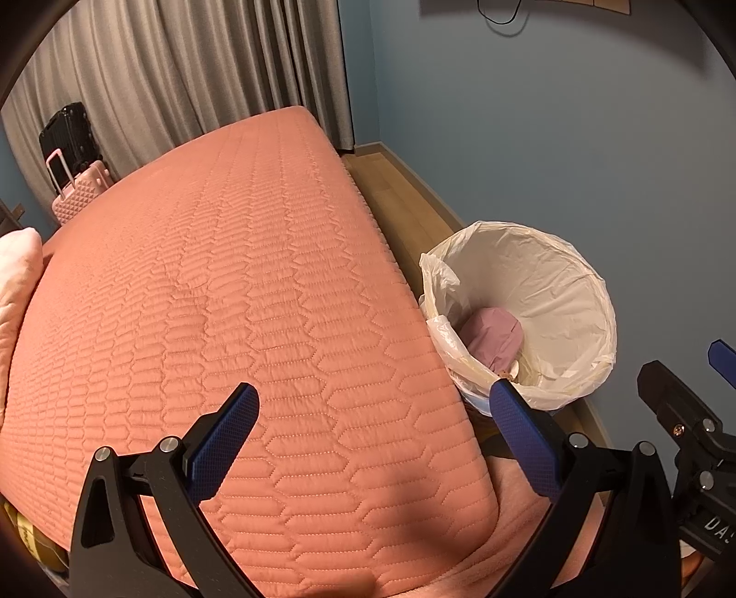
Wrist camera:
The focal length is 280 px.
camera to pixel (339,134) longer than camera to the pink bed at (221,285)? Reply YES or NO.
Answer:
YES
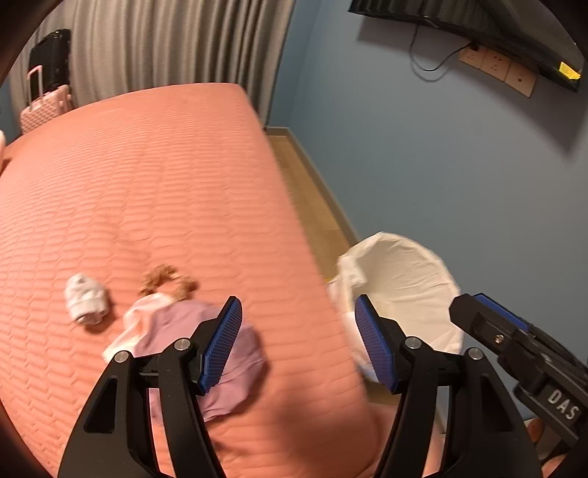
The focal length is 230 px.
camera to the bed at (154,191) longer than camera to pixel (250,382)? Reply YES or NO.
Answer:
YES
